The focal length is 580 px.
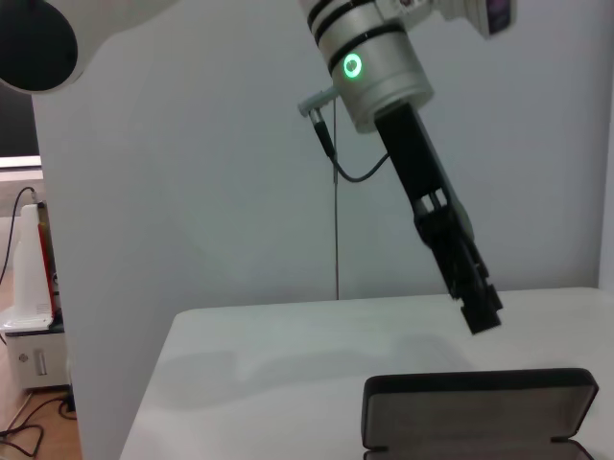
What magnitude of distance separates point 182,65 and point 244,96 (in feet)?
0.28

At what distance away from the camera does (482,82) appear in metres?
0.79

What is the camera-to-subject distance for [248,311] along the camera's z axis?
30.53 inches

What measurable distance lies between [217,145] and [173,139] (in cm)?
5.8

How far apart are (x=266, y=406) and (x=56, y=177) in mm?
448

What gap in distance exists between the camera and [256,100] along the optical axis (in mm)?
769

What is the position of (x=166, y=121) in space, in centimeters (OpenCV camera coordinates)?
(-19.3, -14.6, 76.7)

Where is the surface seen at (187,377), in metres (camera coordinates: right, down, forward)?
(-0.128, 0.148, 0.593)

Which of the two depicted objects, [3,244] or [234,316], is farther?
[3,244]

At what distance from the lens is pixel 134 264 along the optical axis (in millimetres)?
806

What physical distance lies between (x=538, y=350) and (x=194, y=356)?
38.1 cm

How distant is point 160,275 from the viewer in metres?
0.81

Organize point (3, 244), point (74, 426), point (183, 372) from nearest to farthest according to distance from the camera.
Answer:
1. point (183, 372)
2. point (74, 426)
3. point (3, 244)

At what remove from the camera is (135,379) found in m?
0.84

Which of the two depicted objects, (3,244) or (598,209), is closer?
(598,209)

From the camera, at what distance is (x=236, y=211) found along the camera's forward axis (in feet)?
2.62

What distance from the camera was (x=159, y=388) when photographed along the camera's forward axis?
22.41 inches
